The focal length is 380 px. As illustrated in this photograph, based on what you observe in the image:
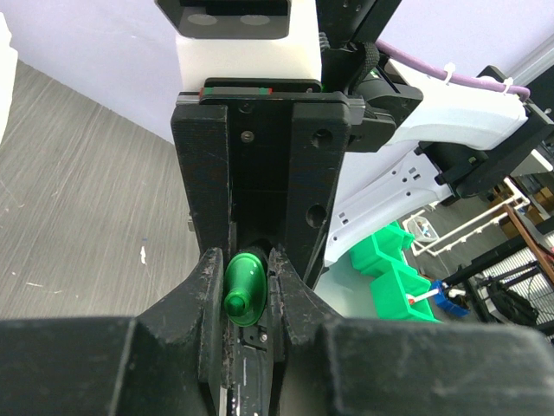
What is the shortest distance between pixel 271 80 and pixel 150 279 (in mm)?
424

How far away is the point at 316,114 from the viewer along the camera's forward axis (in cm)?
14.0

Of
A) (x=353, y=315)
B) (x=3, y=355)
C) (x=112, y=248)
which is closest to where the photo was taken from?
(x=3, y=355)

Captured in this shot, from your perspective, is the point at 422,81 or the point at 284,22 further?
the point at 422,81

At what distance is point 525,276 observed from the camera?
3411mm

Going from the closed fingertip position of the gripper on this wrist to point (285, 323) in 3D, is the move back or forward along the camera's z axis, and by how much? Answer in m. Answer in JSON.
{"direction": "back", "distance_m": 0.075}

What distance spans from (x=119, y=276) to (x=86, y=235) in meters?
0.073

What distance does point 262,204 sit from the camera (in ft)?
0.588

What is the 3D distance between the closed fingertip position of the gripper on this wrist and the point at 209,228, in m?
0.020

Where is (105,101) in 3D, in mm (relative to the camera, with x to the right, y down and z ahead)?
(-321, -198, 674)

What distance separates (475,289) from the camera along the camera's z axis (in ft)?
11.374

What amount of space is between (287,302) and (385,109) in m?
0.214

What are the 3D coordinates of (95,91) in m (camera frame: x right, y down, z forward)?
(-0.335, -0.215, 0.664)

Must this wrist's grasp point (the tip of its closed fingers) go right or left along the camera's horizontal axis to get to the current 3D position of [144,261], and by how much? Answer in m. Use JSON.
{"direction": "left", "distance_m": 0.176}

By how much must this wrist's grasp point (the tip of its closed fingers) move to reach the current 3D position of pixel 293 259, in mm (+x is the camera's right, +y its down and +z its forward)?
(21, 3, 11)

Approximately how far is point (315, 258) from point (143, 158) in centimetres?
55.9

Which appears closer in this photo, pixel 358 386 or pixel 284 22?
pixel 358 386

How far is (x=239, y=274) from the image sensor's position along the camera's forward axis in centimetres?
13.0

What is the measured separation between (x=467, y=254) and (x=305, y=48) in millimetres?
4439

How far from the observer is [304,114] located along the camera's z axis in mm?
139

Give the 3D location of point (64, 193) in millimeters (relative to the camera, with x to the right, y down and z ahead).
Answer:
(-297, -20, 499)

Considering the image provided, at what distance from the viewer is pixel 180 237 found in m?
0.594

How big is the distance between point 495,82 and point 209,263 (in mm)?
375

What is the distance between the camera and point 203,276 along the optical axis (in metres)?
0.105

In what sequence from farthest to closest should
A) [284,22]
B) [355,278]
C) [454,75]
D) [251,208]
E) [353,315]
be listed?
[355,278], [353,315], [454,75], [251,208], [284,22]

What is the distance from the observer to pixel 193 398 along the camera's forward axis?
0.196 ft

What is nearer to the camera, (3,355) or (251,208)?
(3,355)
